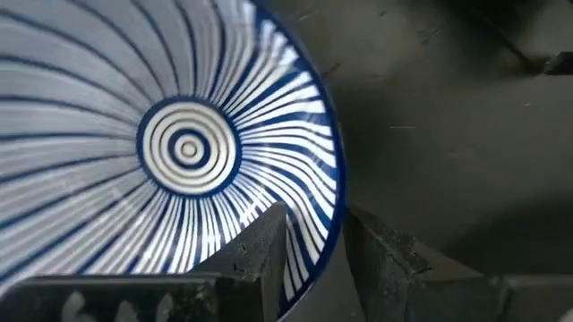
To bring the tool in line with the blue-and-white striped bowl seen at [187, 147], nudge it left.
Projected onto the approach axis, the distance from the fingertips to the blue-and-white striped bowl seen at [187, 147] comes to 2.4 cm.
